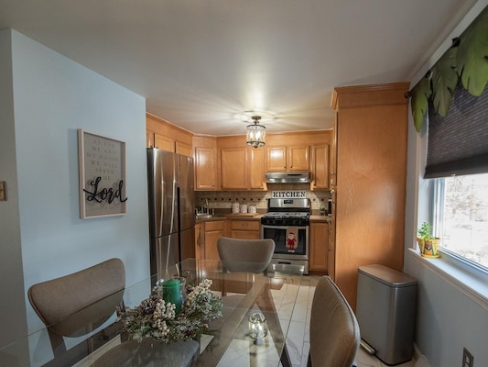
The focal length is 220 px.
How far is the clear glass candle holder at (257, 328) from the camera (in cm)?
118.2
